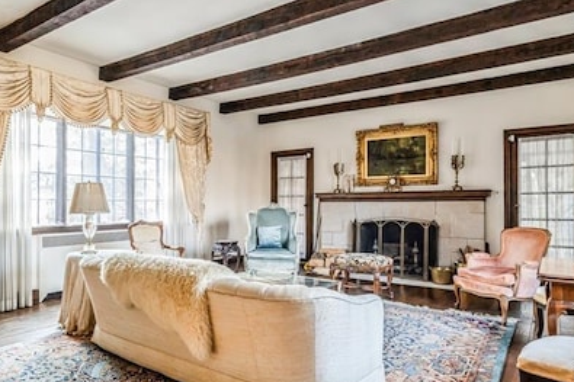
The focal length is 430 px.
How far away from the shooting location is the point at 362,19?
14.6 feet

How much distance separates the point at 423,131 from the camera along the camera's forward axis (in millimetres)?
6817

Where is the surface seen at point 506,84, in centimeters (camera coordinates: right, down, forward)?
(290, -138, 624)

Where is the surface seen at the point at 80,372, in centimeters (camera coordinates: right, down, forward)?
(-143, 125, 272)

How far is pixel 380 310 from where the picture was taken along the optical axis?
2.57 m

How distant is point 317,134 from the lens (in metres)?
7.82

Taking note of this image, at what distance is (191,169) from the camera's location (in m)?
6.86

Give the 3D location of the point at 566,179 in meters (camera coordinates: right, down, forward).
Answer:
(3.63, -0.11, 6.06)

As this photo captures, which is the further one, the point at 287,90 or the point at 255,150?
the point at 255,150

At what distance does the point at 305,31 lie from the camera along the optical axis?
4732 mm

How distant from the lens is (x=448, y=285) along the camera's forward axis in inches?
244

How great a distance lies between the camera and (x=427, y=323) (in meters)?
4.21

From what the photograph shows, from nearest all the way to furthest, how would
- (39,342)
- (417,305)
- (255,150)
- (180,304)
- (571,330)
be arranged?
(180,304), (39,342), (571,330), (417,305), (255,150)

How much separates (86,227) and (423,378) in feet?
11.0

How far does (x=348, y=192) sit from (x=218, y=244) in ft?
7.67

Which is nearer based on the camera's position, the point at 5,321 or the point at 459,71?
the point at 5,321

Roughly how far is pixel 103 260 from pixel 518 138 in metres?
5.70

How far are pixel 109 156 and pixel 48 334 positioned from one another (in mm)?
2846

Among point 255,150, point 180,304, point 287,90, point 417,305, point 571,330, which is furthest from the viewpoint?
point 255,150

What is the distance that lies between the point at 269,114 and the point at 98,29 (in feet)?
13.7

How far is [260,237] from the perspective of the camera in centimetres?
612

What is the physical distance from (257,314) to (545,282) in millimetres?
1964

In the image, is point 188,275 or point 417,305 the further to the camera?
point 417,305
